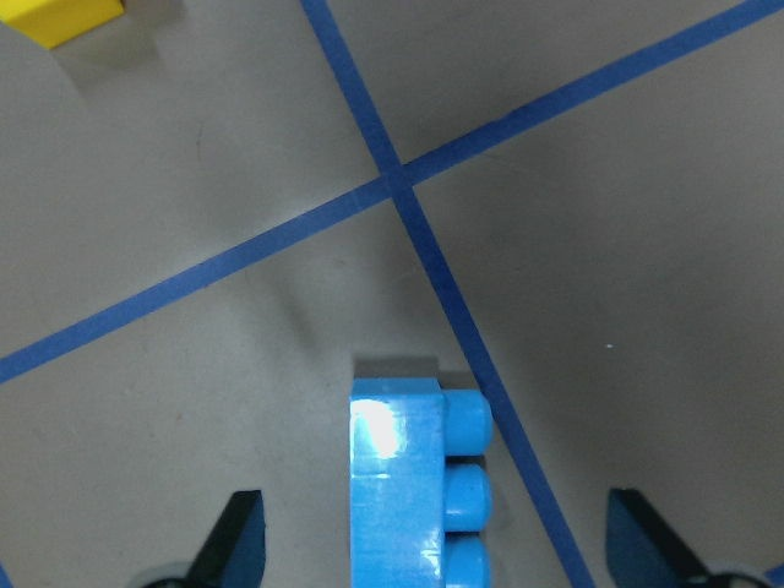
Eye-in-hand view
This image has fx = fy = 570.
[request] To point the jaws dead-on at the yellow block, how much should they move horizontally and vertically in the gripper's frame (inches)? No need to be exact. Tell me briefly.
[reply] Roughly 6 inches to the left and 6 inches up.
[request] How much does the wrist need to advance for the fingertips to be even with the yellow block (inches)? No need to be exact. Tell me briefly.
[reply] 3 inches.
